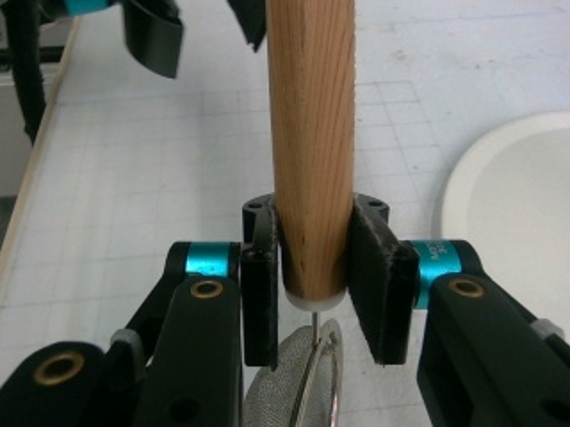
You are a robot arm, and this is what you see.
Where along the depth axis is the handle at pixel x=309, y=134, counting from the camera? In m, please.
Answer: 0.083 metres
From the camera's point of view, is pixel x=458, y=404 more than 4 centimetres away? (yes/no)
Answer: yes
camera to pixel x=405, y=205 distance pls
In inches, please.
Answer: 8.3 inches
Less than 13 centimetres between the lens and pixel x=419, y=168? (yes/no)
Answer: no
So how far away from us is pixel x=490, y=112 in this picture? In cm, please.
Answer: 25.3 centimetres
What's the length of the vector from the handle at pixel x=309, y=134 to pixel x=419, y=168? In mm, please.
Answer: 161 millimetres
